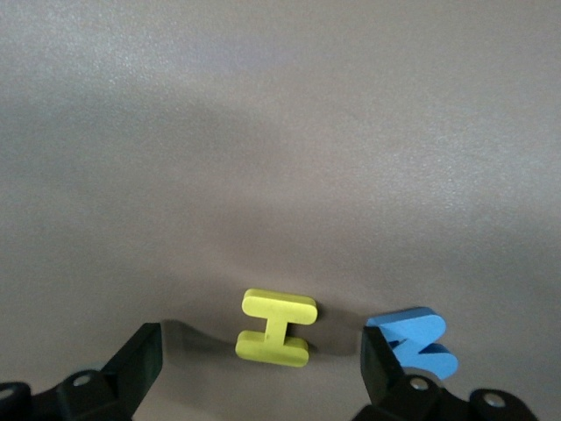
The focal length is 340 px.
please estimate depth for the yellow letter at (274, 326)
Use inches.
approx. 5.7 inches
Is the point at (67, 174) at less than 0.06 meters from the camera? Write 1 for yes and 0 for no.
0
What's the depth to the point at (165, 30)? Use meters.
approx. 0.128 meters
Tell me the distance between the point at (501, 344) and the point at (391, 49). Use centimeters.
approx. 13.8 centimeters
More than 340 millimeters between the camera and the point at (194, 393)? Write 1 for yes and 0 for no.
0
